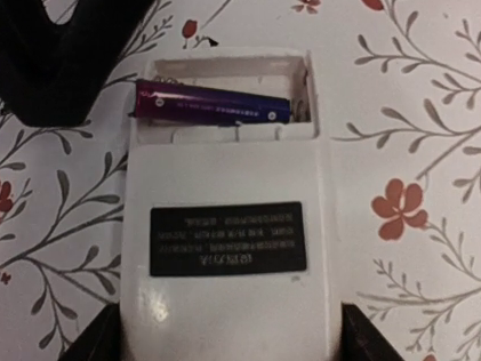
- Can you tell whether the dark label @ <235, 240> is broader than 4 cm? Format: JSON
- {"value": false}
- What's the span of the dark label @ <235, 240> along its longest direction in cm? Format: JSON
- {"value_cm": 3.6}
